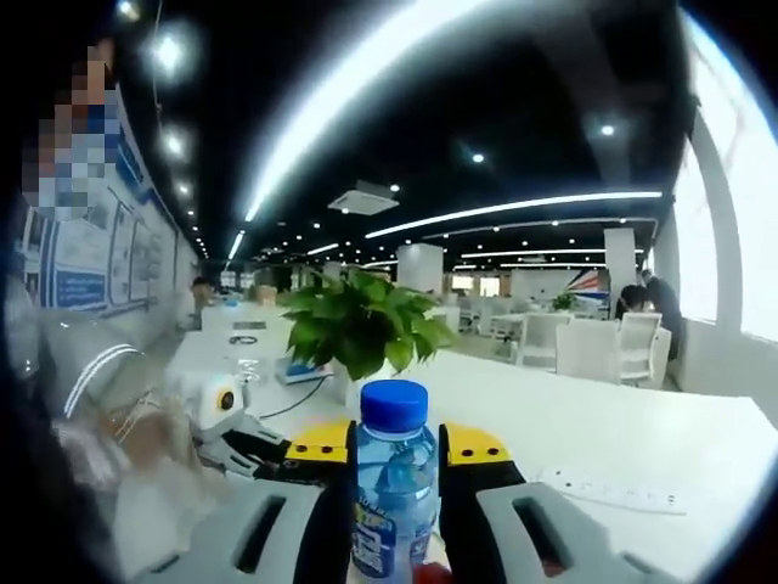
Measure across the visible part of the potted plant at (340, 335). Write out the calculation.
Physical size ~ 28.0 cm
Edges: (301, 360), (413, 291)
Apparent size = sqrt((413 - 301)**2 + (360 - 291)**2) = 132 px
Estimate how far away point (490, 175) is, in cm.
305.1
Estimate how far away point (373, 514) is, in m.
0.115
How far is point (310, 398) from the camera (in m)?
0.589
